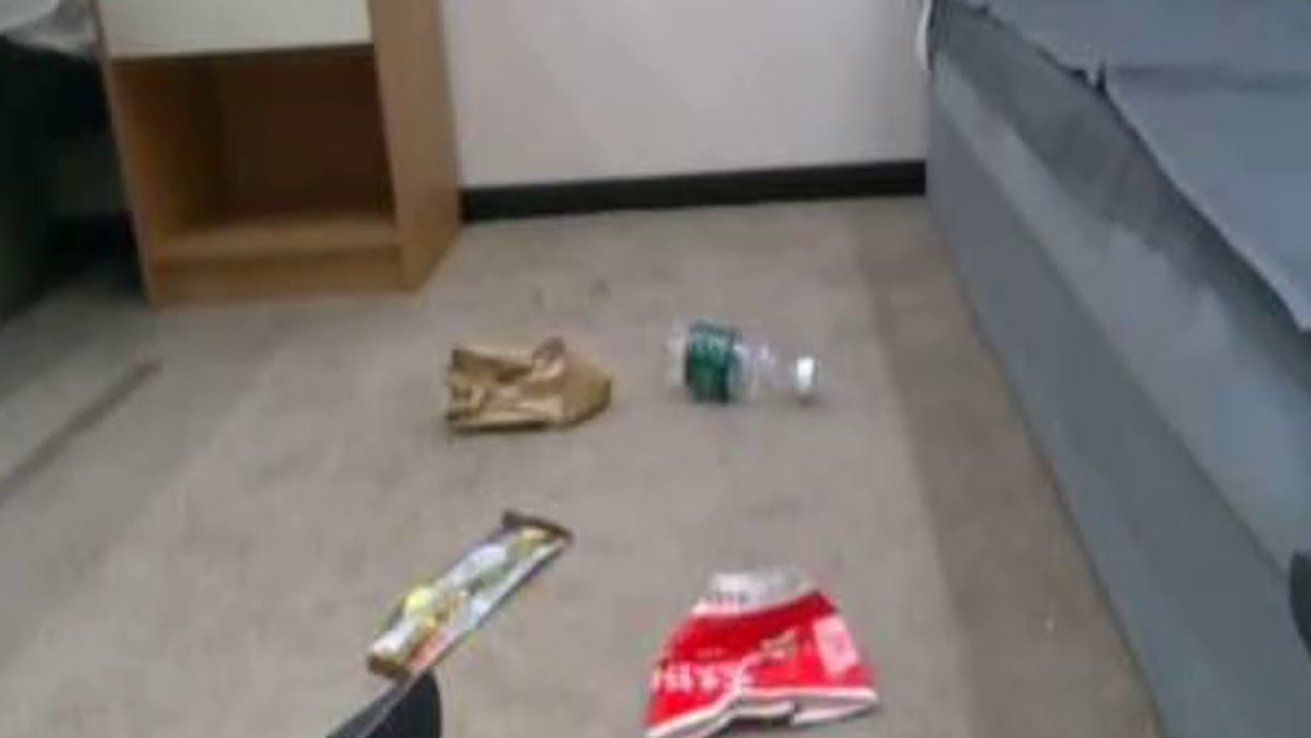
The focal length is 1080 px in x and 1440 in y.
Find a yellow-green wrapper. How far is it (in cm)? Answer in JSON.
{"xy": [471, 590], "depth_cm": 90.0}
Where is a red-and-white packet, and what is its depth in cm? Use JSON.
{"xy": [760, 664], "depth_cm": 77.5}
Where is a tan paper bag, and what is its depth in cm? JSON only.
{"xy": [524, 386], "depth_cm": 116.3}
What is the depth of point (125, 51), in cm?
144.7
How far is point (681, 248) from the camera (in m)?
1.685
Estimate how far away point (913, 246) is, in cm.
162.8
